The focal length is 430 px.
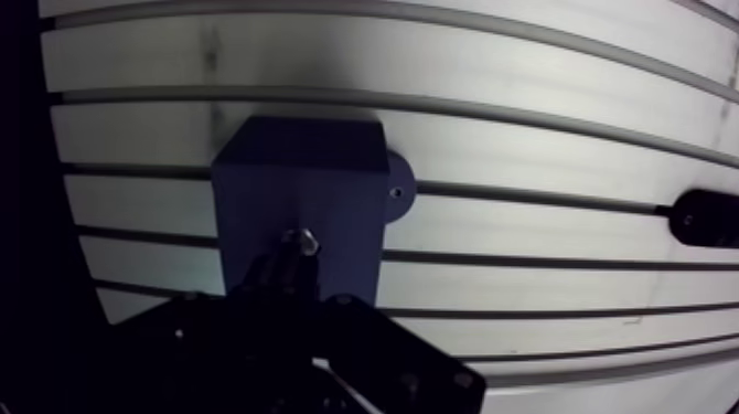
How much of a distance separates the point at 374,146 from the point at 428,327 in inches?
6.52

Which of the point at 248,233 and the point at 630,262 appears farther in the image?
the point at 630,262

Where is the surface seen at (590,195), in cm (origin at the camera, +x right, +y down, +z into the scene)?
(14.7, -0.8, 25.4)

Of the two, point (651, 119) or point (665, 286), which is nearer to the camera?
point (651, 119)

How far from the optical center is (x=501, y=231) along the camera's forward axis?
0.266 metres

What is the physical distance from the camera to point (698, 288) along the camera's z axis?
11.89 inches

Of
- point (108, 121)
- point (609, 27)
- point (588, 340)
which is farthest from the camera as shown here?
point (588, 340)

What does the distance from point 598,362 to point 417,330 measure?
0.193 meters

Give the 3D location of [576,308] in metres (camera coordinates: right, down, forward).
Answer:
(0.166, 0.080, 0.302)

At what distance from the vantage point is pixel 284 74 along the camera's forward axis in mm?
216

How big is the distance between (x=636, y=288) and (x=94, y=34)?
433mm

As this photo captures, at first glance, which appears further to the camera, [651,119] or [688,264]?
[688,264]

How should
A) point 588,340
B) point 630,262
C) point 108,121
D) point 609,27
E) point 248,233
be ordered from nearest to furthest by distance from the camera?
1. point 248,233
2. point 609,27
3. point 108,121
4. point 630,262
5. point 588,340

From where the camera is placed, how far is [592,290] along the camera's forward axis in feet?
0.967

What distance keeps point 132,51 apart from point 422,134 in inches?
6.92

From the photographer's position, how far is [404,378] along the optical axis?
0.321ft

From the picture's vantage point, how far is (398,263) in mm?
276

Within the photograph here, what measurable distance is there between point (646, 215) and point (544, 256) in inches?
3.45

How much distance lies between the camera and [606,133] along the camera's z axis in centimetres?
24.0

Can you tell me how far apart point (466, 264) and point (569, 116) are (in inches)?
4.70

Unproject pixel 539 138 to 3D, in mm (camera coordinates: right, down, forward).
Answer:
(102, -41, 236)

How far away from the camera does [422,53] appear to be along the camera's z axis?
0.698 ft

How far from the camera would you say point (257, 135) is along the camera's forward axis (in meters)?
0.201
